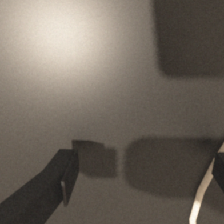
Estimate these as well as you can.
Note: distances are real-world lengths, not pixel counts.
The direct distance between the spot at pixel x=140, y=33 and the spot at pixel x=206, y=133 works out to 0.07 m.
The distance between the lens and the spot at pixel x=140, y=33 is 0.10 m.
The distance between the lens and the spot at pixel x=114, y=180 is 0.13 m.
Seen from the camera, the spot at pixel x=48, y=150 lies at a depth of 0.13 m.
